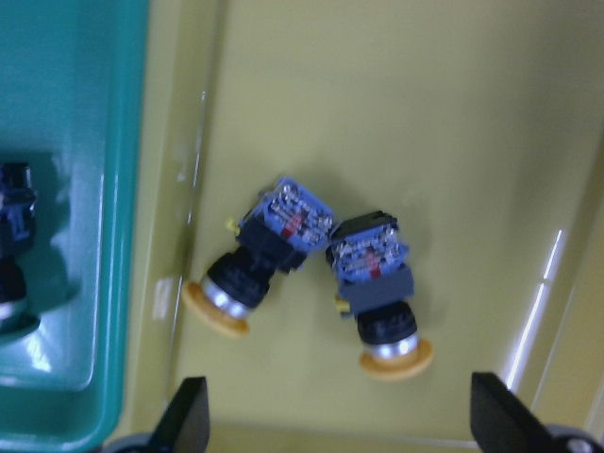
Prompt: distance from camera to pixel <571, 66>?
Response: 8.5 inches.

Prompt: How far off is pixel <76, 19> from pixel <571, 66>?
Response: 9.1 inches.

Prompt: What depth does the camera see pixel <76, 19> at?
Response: 7.3 inches.

